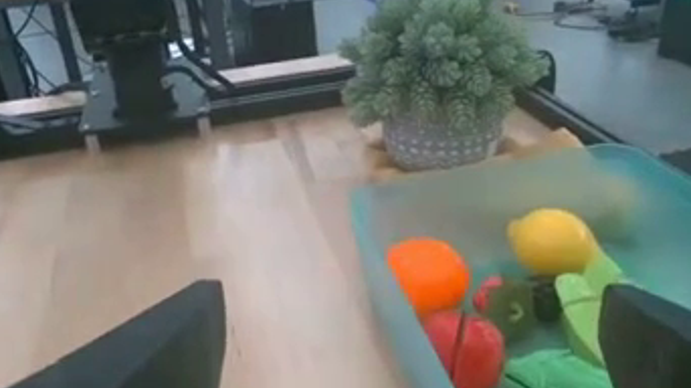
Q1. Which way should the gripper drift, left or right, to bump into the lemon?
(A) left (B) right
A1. (B)

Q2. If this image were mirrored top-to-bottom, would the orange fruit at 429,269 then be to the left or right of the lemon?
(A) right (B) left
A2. (B)

